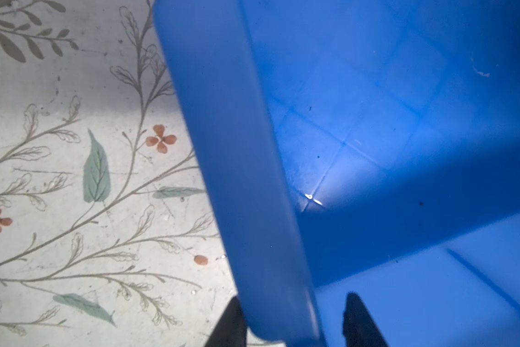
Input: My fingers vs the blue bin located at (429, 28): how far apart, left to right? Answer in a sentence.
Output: I need to move sideways to line up with the blue bin, and the move is 0.079m right.
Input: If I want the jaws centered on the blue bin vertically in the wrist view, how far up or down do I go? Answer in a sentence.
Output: In the gripper's frame, the blue bin's up/down displacement from the approach line is 0.060m up.
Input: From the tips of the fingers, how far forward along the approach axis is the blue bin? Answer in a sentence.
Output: The forward offset of the blue bin from the gripper's fingertips along the gripper's pointing direction is 0.118m.
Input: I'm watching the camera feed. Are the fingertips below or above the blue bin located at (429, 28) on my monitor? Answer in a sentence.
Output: In the image, the fingertips are below the blue bin located at (429, 28).
